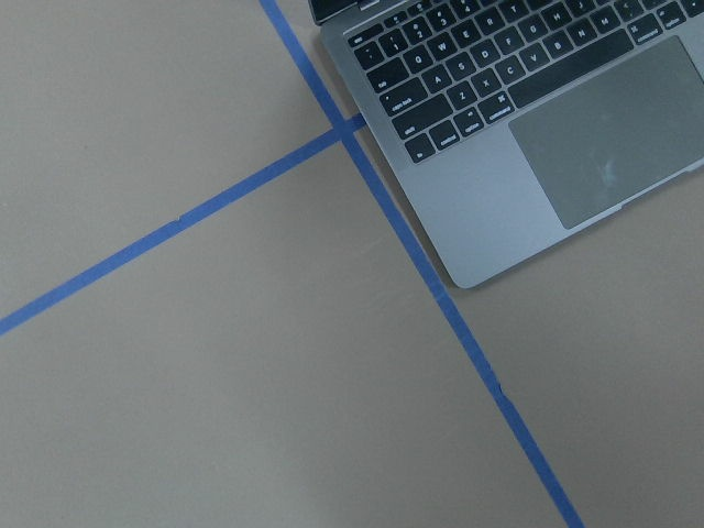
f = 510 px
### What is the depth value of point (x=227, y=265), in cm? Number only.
35.8

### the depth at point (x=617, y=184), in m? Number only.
0.352

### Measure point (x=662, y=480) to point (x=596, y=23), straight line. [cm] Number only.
32.1

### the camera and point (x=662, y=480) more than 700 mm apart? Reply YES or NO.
NO

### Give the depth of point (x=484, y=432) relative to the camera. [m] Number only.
0.353

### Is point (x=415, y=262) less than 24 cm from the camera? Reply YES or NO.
NO

